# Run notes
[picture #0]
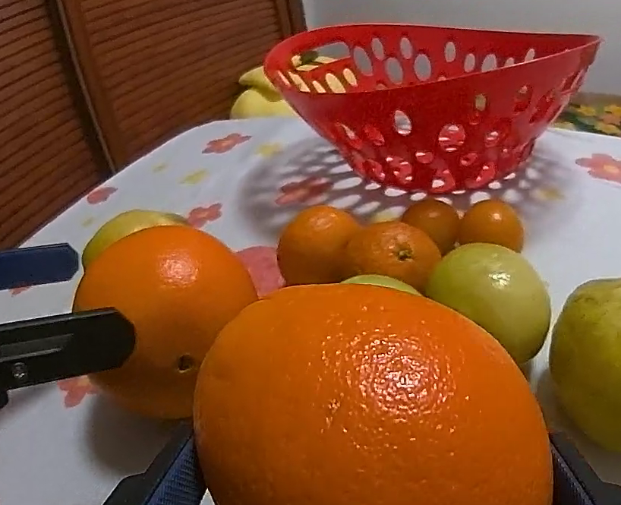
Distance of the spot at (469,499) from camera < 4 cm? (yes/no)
no

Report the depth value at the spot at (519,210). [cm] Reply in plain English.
Maybe 27.5 cm.

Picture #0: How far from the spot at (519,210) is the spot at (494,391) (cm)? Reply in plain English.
Somewhere around 22.6 cm.

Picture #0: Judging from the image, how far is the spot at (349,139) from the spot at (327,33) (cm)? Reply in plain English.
Roughly 16.7 cm in a straight line.

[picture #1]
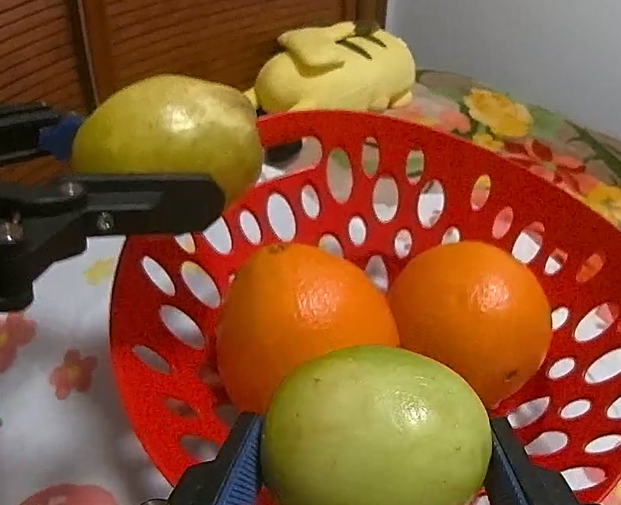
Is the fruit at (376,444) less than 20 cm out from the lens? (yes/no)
yes

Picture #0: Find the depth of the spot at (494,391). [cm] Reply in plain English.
Estimated at 7.9 cm.

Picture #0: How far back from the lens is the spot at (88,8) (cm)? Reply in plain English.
I'd estimate 76.2 cm.

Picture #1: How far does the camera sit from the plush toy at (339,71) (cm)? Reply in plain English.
Approximately 93.0 cm.

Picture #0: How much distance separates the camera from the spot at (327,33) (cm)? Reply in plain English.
39.1 cm.

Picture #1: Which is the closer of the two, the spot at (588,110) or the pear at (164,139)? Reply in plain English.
The pear at (164,139), it seems.

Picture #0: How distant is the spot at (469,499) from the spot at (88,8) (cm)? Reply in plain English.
Roughly 99.6 cm.

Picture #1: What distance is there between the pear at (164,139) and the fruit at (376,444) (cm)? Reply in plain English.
Looks like 10.6 cm.

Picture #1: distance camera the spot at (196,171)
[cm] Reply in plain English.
Around 14.3 cm.

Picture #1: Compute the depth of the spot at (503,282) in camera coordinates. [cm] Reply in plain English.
Approximately 18.7 cm.

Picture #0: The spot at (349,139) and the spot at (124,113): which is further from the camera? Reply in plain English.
Probably the spot at (124,113).

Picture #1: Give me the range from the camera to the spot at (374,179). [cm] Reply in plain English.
That's 27.1 cm.

